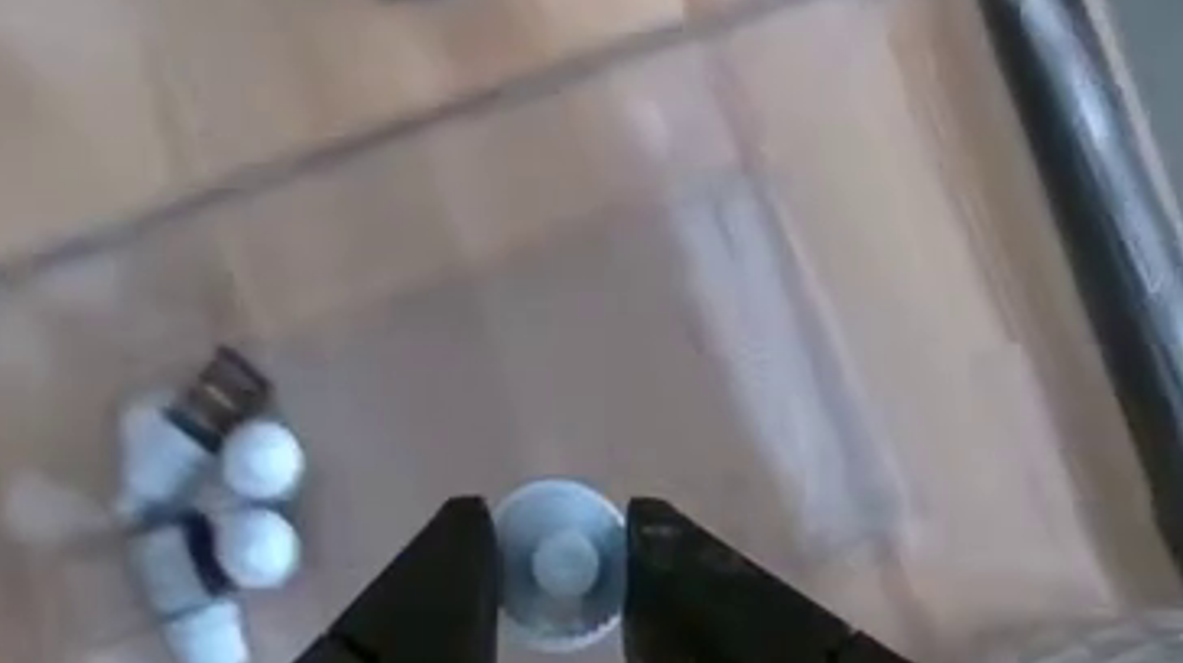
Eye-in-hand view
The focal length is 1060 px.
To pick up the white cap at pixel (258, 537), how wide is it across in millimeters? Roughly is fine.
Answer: 20 mm
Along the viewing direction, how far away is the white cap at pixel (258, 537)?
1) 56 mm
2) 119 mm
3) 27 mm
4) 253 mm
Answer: 4
